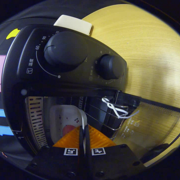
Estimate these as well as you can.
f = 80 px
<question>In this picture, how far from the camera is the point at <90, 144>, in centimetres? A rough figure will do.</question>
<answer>about 8 cm</answer>
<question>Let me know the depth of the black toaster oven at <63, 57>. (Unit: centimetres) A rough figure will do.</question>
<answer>about 5 cm</answer>
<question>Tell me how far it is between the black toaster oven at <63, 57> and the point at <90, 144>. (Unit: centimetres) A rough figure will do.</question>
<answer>about 11 cm</answer>
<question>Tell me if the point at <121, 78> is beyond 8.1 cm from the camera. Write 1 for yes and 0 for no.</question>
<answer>1</answer>
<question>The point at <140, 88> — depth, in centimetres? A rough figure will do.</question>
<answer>about 15 cm</answer>
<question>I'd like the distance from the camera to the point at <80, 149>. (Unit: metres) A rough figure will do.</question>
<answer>about 0.07 m</answer>
